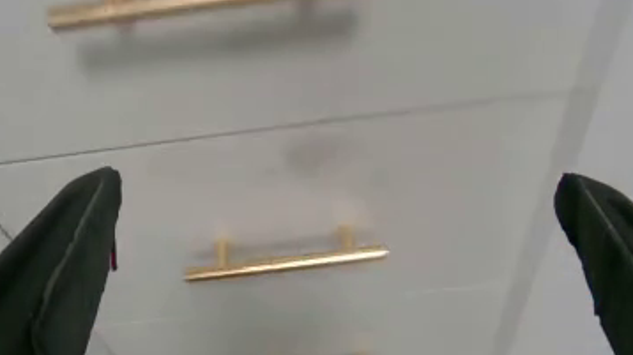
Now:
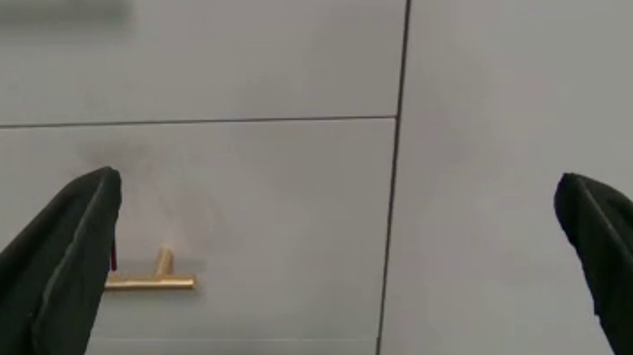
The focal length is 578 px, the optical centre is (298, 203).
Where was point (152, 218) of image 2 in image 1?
[335, 201]
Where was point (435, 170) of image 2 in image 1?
[593, 130]
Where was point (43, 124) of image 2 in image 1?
[255, 133]
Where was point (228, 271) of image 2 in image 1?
[392, 238]
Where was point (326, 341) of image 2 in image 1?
[467, 288]
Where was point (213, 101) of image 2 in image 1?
[409, 95]
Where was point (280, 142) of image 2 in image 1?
[461, 122]
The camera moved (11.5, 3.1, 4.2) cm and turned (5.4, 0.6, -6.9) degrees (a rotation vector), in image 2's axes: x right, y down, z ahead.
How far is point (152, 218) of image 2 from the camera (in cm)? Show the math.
In image 1: (335, 201)
Lens distortion: small
With the camera's turn undone = (335, 201) rotated by (-5.4, -0.6, 6.9) degrees = (326, 260)
Parallax in x = 326 - 152 = 174 px
Pixels from centre = 326 - 298 = 28 px
Depth = (focal length · move right - pixels from centre · move ahead) / parallax = (578 · 11.5 - 28 · 4.2) / 174 = (6647 - 117.6) / 174 = 6529.4 / 174 = 37.5 cm
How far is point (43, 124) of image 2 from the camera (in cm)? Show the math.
In image 1: (255, 133)
Lens distortion: small
With the camera's turn undone = (255, 133) rotated by (-5.4, -0.6, 6.9) degrees = (255, 183)
Parallax in x = 255 - 43 = 212 px
Pixels from centre = 255 - 298 = -43 px
Depth = (focal length · move right - pixels from centre · move ahead) / parallax = (578 · 11.5 - (-43) · 4.2) / 212 = (6647 - (-180.6)) / 212 = 6827.6 / 212 = 32.2 cm
